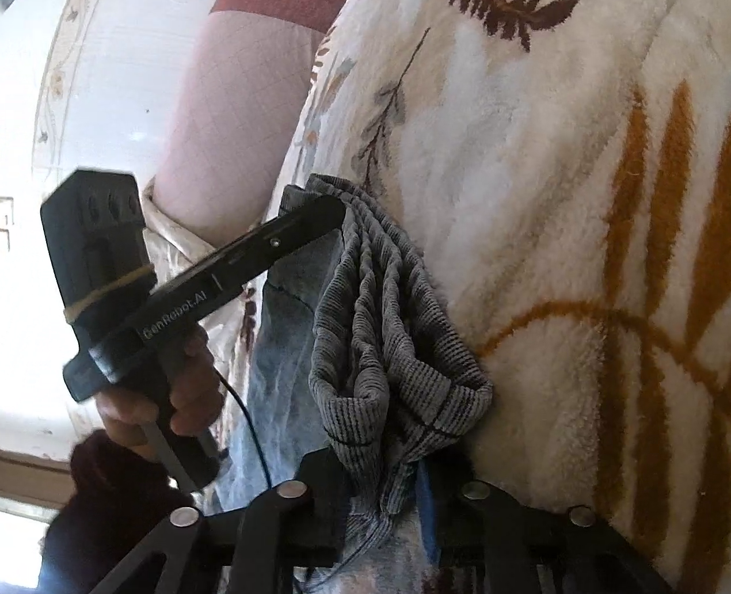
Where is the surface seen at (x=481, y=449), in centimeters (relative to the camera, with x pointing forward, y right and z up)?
(8.4, 3.1, -4.0)

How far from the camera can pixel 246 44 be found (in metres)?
0.371

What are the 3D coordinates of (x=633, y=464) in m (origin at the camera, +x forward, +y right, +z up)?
(0.049, 0.053, -0.032)

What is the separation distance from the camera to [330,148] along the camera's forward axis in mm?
250

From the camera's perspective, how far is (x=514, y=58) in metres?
0.099

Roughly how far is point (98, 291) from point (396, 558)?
175 mm

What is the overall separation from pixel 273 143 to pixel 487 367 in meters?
0.454

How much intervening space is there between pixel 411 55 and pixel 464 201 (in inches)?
4.74

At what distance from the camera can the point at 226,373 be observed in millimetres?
529

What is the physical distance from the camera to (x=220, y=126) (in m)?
0.428

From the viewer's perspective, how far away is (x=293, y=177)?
34.9 centimetres

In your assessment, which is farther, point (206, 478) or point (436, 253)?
point (206, 478)

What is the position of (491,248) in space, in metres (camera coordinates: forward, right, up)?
(0.096, 0.036, 0.014)

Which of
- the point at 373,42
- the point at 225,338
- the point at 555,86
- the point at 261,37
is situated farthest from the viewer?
the point at 225,338

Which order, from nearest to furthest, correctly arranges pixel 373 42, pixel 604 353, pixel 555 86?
1. pixel 604 353
2. pixel 555 86
3. pixel 373 42

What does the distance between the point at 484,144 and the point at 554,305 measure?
0.063 m

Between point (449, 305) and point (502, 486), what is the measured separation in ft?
0.184

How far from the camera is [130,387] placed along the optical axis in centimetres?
14.2

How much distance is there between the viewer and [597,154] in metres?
0.067

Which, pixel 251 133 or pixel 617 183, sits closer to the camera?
pixel 617 183

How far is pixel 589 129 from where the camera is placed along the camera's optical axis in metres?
0.070

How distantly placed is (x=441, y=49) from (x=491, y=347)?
0.148 m
